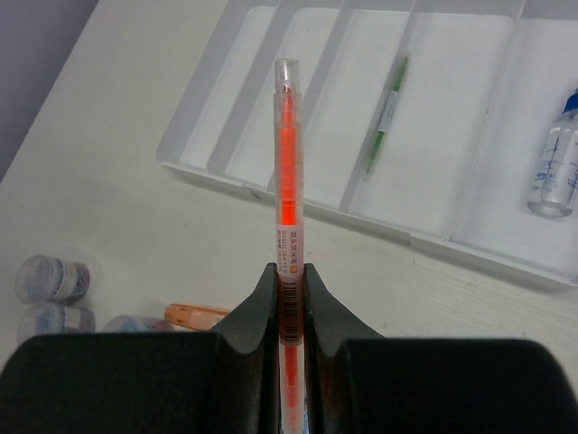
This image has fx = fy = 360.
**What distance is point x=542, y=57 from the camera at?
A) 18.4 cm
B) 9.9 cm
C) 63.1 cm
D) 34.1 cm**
D)

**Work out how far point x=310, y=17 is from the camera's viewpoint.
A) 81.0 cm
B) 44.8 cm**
B)

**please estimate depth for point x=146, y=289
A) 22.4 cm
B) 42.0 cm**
B)

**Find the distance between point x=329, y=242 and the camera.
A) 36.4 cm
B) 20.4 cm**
A)

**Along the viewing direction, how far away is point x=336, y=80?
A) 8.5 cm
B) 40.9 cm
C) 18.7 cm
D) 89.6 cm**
B)

